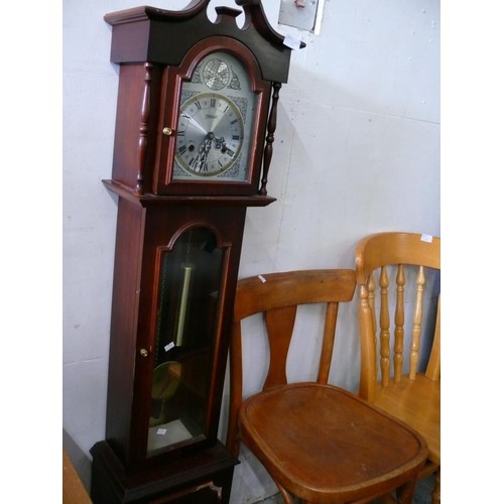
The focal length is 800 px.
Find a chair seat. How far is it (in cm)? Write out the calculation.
Pixel: (415, 407)
Endpoints: (392, 380), (439, 463)
Apparent size = √((439 - 392)² + (463 - 380)²) = 95 px
True size ≈ 26.9 cm
Depth = focal length · true size / apparent size = 800 · 26.9 / 95 = 226.5 cm
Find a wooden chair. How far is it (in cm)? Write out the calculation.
Pixel: (374, 348)
Endpoints: (388, 233), (432, 501)
Apparent size = √((432 - 388)² + (501 - 233)²) = 272 px
True size ≈ 79.1 cm
Depth = focal length · true size / apparent size = 800 · 79.1 / 272 = 232.6 cm
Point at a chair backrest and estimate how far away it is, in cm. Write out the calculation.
Pixel: (282, 324)
Endpoints: (228, 447), (323, 269)
Apparent size = √((323 - 228)² + (447 - 269)²) = 202 px
True size ≈ 53.6 cm
Depth = focal length · true size / apparent size = 800 · 53.6 / 202 = 212.3 cm
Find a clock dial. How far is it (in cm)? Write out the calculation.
Pixel: (216, 122)
Endpoints: (209, 180), (224, 51)
Apparent size = √((224 - 209)² + (180 - 51)²) = 130 px
True size ≈ 27.3 cm
Depth = focal length · true size / apparent size = 800 · 27.3 / 130 = 168.0 cm
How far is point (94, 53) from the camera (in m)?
1.720
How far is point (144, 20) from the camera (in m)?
1.585
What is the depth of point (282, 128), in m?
2.028
